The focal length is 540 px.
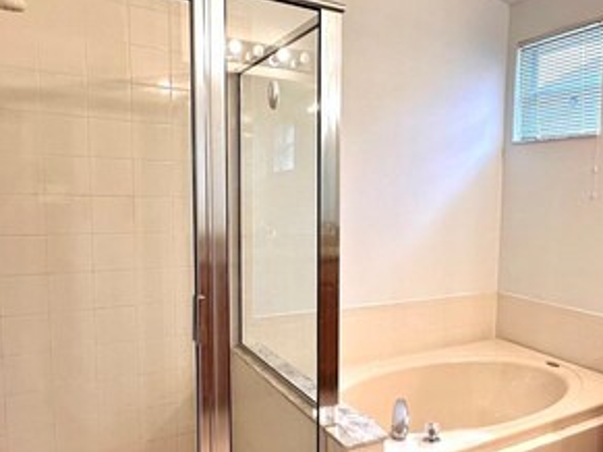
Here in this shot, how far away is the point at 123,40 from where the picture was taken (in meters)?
2.35

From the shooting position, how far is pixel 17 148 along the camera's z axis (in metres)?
2.30

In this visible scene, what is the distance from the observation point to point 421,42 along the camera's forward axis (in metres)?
2.81

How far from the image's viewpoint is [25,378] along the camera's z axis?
2360 millimetres

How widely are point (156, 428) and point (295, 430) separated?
2.65 ft

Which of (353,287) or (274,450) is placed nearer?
(274,450)

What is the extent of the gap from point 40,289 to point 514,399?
2.24 meters

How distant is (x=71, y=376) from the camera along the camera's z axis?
2.42m

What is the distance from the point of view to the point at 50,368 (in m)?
2.40

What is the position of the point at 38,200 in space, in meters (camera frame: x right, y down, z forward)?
(-0.96, -0.09, 2.33)

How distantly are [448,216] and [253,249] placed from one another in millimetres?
1398

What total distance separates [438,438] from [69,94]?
6.42ft

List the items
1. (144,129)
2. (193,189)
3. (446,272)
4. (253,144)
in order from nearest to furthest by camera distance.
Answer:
1. (193,189)
2. (253,144)
3. (144,129)
4. (446,272)

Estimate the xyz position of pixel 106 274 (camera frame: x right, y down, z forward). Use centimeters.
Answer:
(-76, 21, 243)

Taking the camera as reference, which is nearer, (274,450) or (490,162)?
(274,450)

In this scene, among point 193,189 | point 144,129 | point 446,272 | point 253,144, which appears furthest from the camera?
point 446,272

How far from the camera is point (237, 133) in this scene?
5.94 ft

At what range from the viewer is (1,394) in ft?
7.65

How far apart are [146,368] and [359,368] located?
3.25ft

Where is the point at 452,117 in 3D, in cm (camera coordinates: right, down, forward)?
(86, -60, 292)

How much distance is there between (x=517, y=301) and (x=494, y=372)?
481 millimetres

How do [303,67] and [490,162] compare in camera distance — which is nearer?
[303,67]

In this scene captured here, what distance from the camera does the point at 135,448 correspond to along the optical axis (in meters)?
2.47
